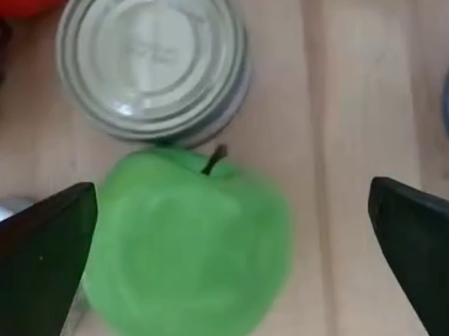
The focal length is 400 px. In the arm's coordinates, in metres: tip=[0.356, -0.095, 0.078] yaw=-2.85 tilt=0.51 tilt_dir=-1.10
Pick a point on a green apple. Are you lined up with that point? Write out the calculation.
Green apple: pixel (185, 249)
Where the gripper would land: (231, 191)
Gap right in the picture ≈ -0.016 m
Gap up in the picture ≈ -0.019 m
Picture right, in the arm's axes = (cos(yaw), sin(yaw)) = (cos(-2.85), sin(-2.85)) = (-0.958, -0.287)
Picture up, in the arm's axes = (-sin(yaw), cos(yaw)) = (0.287, -0.958)
Move = gap right × picture right + gap up × picture up = -0.016 × (-0.958, -0.287) + (-0.019) × (0.287, -0.958) = (0.010, 0.023) m
New position = tip + move = (0.356, -0.095) + (0.010, 0.023) = (0.366, -0.072) m
Length of the move = √(0.010² + 0.023²) = 0.025 m
Lined up (within 0.02 m)? 0.025 ≥ 0.02, so no
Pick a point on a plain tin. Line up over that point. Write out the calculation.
Plain tin: pixel (151, 46)
Where the gripper would land: (231, 191)
Gap right in the picture ≈ -0.032 m
Gap up in the picture ≈ 0.058 m
Picture right, in the arm's axes = (cos(yaw), sin(yaw)) = (cos(-2.85), sin(-2.85)) = (-0.958, -0.287)
Picture up, in the arm's axes = (-sin(yaw), cos(yaw)) = (0.287, -0.958)
Move = gap right × picture right + gap up × picture up = -0.032 × (-0.958, -0.287) + 0.058 × (0.287, -0.958) = (0.047, -0.046) m
New position = tip + move = (0.356, -0.095) + (0.047, -0.046) = (0.403, -0.141) m
Length of the move = √(0.047² + (-0.046)²) = 0.066 m
Lined up to begin with (within 0.02 m)? 0.066 ≥ 0.02, so no
